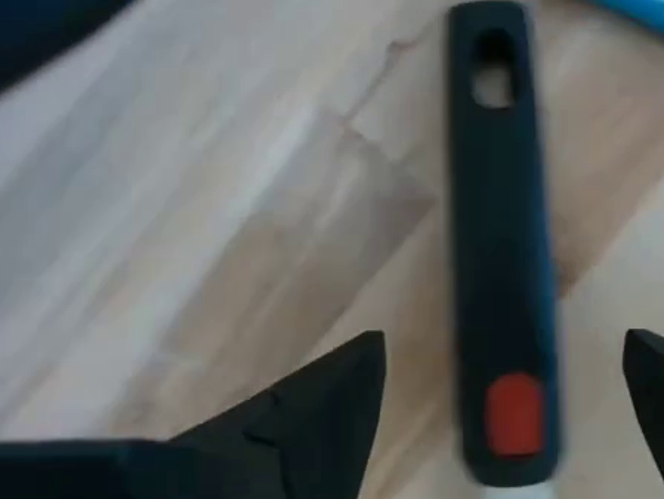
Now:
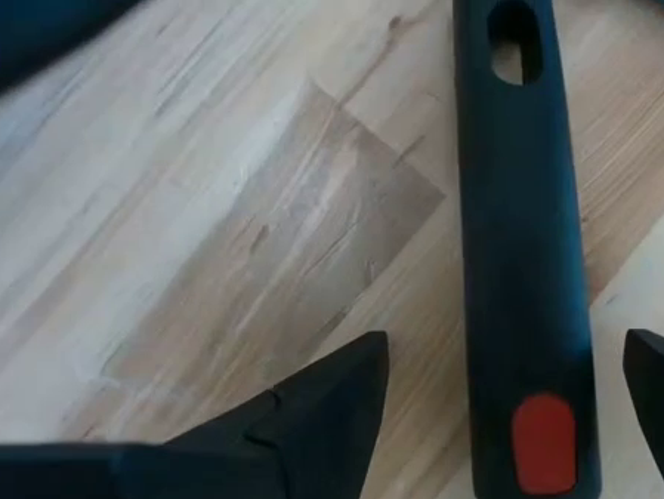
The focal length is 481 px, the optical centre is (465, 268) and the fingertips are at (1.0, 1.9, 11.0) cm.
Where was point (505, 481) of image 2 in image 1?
[480, 445]
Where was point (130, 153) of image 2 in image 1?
[170, 165]
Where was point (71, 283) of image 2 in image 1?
[125, 277]
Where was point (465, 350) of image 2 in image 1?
[453, 337]
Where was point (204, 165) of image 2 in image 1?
[230, 174]
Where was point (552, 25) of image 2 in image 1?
[531, 51]
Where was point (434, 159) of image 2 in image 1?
[428, 167]
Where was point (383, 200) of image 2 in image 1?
[384, 204]
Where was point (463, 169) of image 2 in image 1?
[451, 180]
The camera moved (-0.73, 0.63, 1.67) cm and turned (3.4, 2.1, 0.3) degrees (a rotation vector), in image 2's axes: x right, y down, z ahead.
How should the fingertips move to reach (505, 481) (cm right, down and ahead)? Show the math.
Same point in image 1: (480, 445)
Lens distortion: small
Without the rotation = (480, 445) rotated by (-3.4, -2.1, -0.3) degrees = (464, 478)
Disparity in x = 464 - 505 = -41 px
Pixels from centre = 464 - 465 = -1 px
Depth = (focal length × move right - pixels from centre × move ahead) / disparity = (481 × (-0.73) - (-1) × 1.67) / (-41) = (-351.13 - (-1.67)) / (-41) = -349.46 / (-41) = 8.5 cm
Right of the camera = (x - centre x) × depth / focal length = (505 - 465) × 8.5 / 481 = 0.7 cm
Down from the camera = (y - centre y) × depth / focal length = (481 - 268) × 8.5 / 481 = 3.8 cm
Offset = (right, down, depth) - fingertips = (0.7, 3.8, 8.5) - (1.0, 1.9, 11.0) = (-0.3, 1.9, -2.5) cm
Would the fingertips close on that exact spot? maybe
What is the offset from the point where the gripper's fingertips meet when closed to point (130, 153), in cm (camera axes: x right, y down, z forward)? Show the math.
Same point in image 1: (170, 165)
Lens distortion: small
Without the rotation = (170, 165) rotated by (-3.4, -2.1, -0.3) degrees = (148, 194)
Disparity in y = 194 - 153 = 41 px
Pixels from centre = 194 - 268 = -74 px
Depth = (focal length × move down - pixels from centre × move ahead) / disparity = (481 × 0.63 - (-74) × 1.67) / 41 = (303.03 - (-123.58)) / 41 = 426.61 / 41 = 10.4 cm
Right of the camera = (x - centre x) × depth / focal length = (130 - 465) × 10.4 / 481 = -7.2 cm
Down from the camera = (y - centre y) × depth / focal length = (153 - 268) × 10.4 / 481 = -2.5 cm
Offset = (right, down, depth) - fingertips = (-7.2, -2.5, 10.4) - (1.0, 1.9, 11.0) = (-8.2, -4.4, -0.6) cm
Would the fingertips close on that exact spot? no
